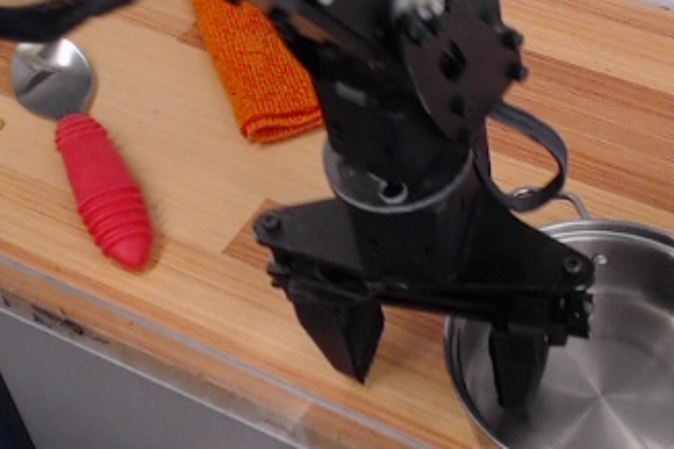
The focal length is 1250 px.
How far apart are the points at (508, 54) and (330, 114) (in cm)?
4.7
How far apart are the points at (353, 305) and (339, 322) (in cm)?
1.3
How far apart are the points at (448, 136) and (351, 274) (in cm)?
9.1
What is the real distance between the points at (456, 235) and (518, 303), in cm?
3.2
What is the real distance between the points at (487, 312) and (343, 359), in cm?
5.7
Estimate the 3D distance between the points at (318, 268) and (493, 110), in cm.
8.9
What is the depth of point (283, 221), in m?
0.376
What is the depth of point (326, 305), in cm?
37.6
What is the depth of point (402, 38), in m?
0.270
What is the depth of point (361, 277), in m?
0.382
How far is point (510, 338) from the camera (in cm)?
36.4
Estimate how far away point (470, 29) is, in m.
0.292
